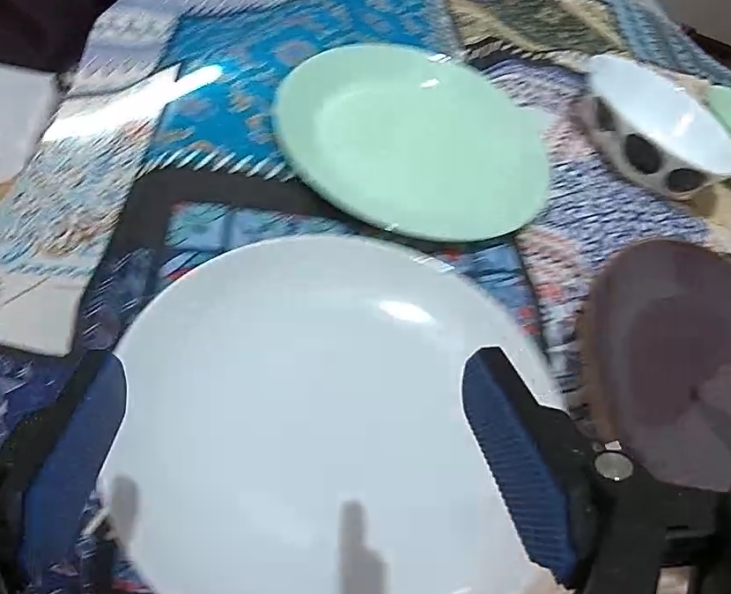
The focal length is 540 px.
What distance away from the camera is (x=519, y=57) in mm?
392

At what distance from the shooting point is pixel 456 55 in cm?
40.0

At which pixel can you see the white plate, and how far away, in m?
(321, 464), 0.208 m

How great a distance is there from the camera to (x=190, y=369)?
21.1 centimetres

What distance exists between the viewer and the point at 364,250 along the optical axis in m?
0.256

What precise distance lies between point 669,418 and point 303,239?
203mm

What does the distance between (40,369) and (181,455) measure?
0.078 metres

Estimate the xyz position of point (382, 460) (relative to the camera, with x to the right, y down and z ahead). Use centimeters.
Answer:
(0.8, 6.7, 21.4)

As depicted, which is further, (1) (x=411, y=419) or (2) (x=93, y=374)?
(1) (x=411, y=419)

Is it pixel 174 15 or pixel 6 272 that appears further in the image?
pixel 174 15

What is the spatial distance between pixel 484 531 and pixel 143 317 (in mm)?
162

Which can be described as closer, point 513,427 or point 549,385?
point 513,427

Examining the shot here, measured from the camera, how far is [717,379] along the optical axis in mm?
255

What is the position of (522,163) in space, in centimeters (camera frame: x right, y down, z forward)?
(10.3, -8.2, 33.1)

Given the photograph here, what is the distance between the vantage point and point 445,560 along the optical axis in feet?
0.619

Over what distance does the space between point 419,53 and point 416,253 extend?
17.6 centimetres

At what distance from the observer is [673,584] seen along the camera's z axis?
19.1cm

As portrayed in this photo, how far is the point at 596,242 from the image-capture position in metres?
0.293
